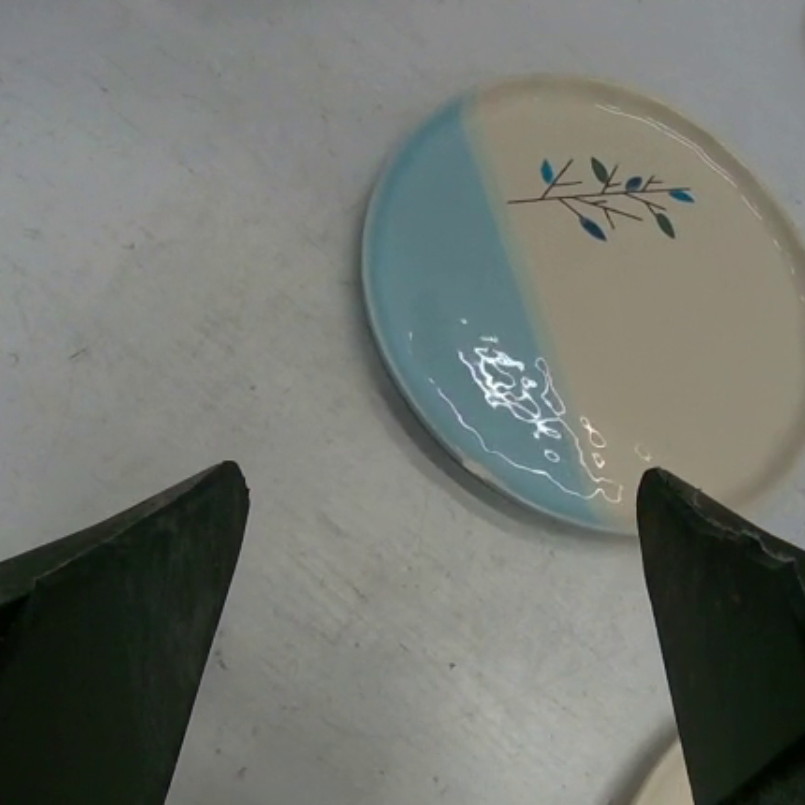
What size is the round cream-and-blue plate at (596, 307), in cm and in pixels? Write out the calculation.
Real span ≈ 20.4 cm
Edge pixels: (417, 130), (772, 485)
Span in the image = √((772 - 417)² + (485 - 130)²) = 502 px
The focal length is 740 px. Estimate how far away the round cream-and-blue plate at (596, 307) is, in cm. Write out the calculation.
Distance = focal length × real span / span in the image = 740 × 20.4 / 502 = 30.1 cm
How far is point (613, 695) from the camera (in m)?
0.257
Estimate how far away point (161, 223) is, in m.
0.269
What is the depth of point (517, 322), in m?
0.288
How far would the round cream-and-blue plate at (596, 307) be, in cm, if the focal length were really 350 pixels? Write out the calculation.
Distance = focal length × real span / span in the image = 350 × 20.4 / 502 = 14.2 cm
